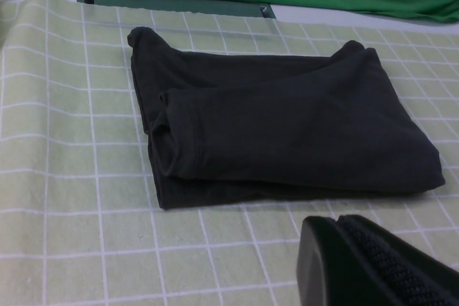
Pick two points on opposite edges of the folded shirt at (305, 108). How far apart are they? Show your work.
Real size ~ 31.3 cm
Opposite edges: (141, 118), (400, 103)
Apparent size = sqrt((400 - 141)**2 + (118 - 103)**2) = 259 px
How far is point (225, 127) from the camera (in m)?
0.413
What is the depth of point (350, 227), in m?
0.106
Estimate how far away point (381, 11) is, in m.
0.742
